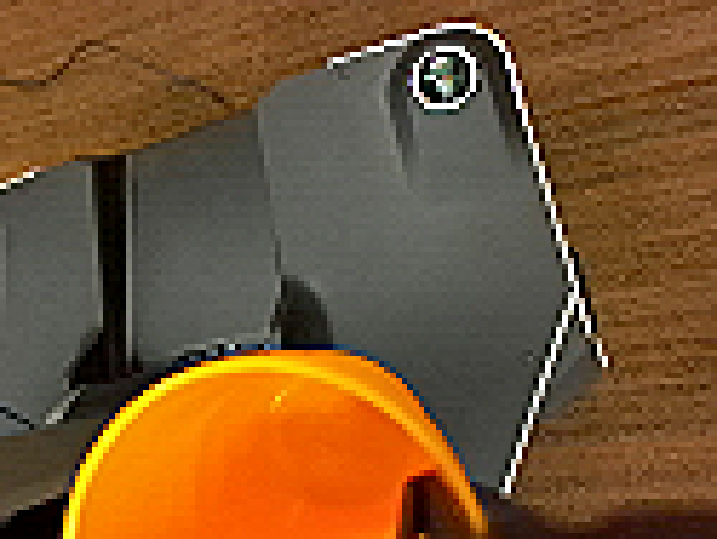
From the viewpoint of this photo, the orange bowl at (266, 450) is 16.1 cm away.
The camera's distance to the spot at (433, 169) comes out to 42.7 cm.
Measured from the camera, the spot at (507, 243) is 40.1 cm away.
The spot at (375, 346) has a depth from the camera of 41.9 cm.
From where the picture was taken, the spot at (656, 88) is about 48.2 cm away.
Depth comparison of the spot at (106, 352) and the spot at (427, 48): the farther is the spot at (106, 352).
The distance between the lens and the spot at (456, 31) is 42.8 cm.
